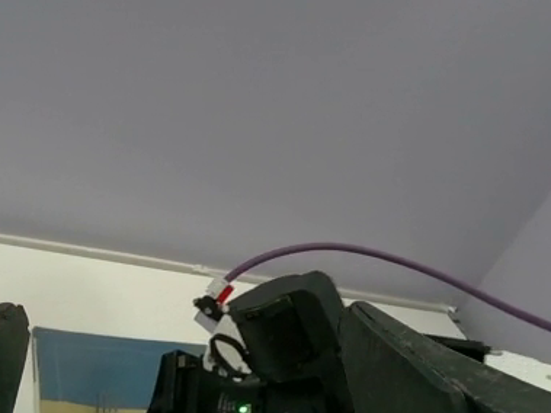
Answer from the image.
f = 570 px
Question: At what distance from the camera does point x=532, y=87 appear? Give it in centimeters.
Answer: Looks like 90.2 centimeters.

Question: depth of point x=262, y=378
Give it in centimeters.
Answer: Around 37.8 centimeters.

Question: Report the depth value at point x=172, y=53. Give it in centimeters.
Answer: Roughly 69.5 centimeters.

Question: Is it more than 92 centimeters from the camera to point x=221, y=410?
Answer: nope

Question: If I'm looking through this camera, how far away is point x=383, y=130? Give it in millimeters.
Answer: Depth: 858 millimeters.

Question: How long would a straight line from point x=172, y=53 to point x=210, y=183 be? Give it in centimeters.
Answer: Roughly 19.6 centimeters.

